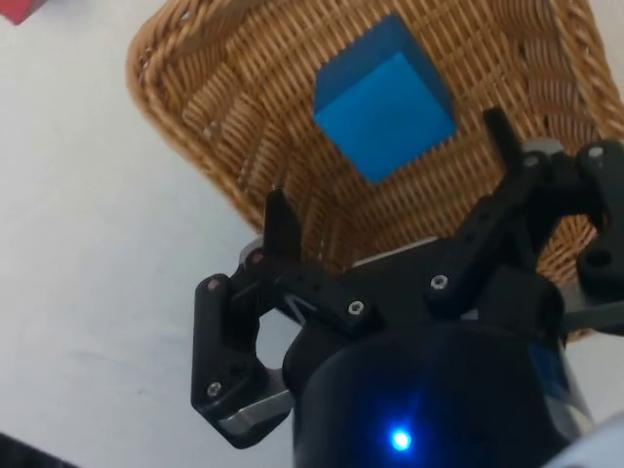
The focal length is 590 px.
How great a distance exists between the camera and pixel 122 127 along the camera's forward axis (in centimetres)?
36.6

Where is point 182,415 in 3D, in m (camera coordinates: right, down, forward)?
(-0.127, 0.167, 0.579)

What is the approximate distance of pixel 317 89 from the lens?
0.296 m

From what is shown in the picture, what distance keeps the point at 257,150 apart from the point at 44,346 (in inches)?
12.26

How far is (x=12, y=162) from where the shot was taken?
1.277 feet

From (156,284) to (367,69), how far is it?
0.265 meters

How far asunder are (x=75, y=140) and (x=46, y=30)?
71 mm

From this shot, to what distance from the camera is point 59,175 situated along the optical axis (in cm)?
39.4

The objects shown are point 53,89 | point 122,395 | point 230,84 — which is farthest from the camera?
point 122,395

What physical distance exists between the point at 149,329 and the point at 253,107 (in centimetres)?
24.2

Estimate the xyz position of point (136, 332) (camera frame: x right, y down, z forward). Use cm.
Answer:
(-14.9, 7.4, 49.9)

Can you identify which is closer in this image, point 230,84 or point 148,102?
point 148,102

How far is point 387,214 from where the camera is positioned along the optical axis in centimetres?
38.0

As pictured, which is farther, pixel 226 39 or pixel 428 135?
pixel 226 39

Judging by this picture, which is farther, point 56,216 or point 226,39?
point 56,216

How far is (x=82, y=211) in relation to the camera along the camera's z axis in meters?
0.413

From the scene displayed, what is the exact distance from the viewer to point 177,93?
28.7 cm

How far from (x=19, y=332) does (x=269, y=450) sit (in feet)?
0.879

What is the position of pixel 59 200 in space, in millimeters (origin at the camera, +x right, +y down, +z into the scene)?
(-173, -30, 408)

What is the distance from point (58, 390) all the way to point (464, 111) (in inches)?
17.75

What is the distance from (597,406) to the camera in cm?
52.8

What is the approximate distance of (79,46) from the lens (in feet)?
1.091

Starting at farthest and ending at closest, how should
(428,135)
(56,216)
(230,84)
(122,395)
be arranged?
(122,395)
(56,216)
(230,84)
(428,135)
